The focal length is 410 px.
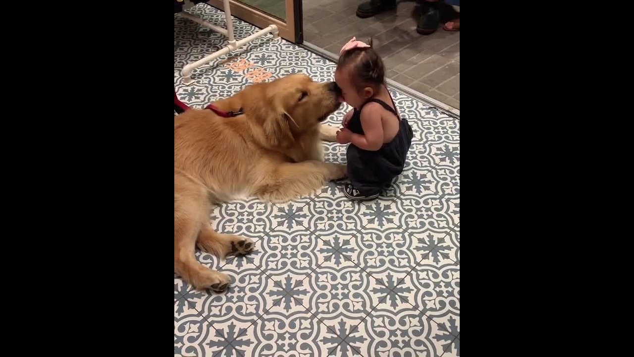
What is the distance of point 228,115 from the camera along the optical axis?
203cm

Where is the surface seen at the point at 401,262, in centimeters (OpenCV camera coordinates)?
(36, 36, 174)

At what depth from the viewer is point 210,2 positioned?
3.90m

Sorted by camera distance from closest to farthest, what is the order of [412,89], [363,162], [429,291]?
[429,291], [363,162], [412,89]

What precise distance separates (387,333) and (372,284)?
0.21m

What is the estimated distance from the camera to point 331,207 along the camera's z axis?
201cm

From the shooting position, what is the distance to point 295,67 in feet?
9.92

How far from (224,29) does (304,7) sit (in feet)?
3.22

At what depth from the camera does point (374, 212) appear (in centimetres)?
197

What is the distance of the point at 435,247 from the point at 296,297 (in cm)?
64

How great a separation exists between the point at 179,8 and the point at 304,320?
2597 mm

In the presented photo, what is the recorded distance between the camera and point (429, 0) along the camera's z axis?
3502 millimetres

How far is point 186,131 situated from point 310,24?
84.3 inches

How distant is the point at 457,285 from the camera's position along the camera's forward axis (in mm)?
1648

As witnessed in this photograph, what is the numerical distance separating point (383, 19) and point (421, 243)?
8.54 feet

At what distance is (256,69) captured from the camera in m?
3.02

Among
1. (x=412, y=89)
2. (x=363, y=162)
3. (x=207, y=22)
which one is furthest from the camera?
(x=207, y=22)

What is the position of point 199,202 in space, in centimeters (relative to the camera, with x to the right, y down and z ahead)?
(-53, 11, 185)

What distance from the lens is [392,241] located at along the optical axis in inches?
72.1

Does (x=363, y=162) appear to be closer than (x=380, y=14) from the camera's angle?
Yes

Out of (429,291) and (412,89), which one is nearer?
(429,291)

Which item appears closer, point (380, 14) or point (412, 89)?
point (412, 89)

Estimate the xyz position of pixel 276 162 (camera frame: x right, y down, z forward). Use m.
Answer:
(-0.21, -0.08, 2.07)
